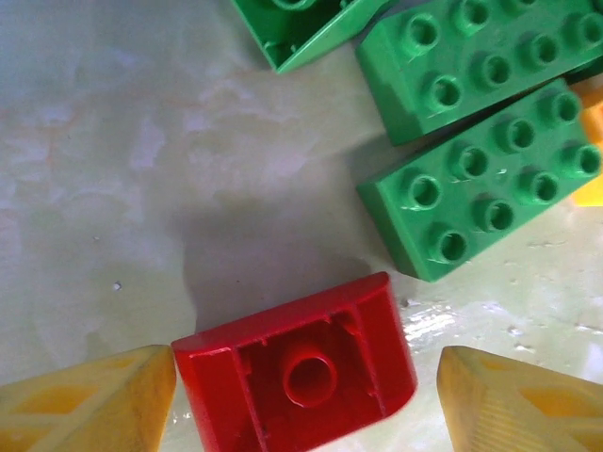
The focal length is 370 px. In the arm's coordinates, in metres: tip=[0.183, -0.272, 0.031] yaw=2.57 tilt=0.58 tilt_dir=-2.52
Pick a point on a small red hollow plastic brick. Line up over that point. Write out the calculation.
Small red hollow plastic brick: pixel (297, 372)
Going straight down, the gripper lands at: (305, 341)
Gap right in the picture ≈ -0.003 m
Gap up in the picture ≈ -0.009 m
Picture right, in the arm's axes = (cos(yaw), sin(yaw)) = (cos(2.57), sin(2.57)) = (-0.841, 0.541)
Picture up, in the arm's axes = (-sin(yaw), cos(yaw)) = (-0.541, -0.841)
Move = gap right × picture right + gap up × picture up = -0.003 × (-0.841, 0.541) + (-0.009) × (-0.541, -0.841) = (0.007, 0.006) m
Goal = tip + move = (0.183, -0.272) + (0.007, 0.006) = (0.190, -0.266) m
Length of the move = √(0.007² + 0.006²) = 0.009 m
Lined up already (within 0.02 m)? 0.009 < 0.02, so yes
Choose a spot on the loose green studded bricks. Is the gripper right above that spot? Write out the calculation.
Loose green studded bricks: pixel (476, 202)
Going straight down, the gripper lands at: (305, 341)
Gap right in the picture ≈ 0.045 m
Gap up in the picture ≈ 0.036 m
Picture right, in the arm's axes = (cos(yaw), sin(yaw)) = (cos(2.57), sin(2.57)) = (-0.841, 0.541)
Picture up, in the arm's axes = (-sin(yaw), cos(yaw)) = (-0.541, -0.841)
Move = gap right × picture right + gap up × picture up = 0.045 × (-0.841, 0.541) + 0.036 × (-0.541, -0.841) = (-0.057, -0.006) m
Goal = tip + move = (0.183, -0.272) + (-0.057, -0.006) = (0.126, -0.278) m
Length of the move = √((-0.057)² + (-0.006)²) = 0.057 m
Lined up (within 0.02 m)? 0.057 ≥ 0.02, so no
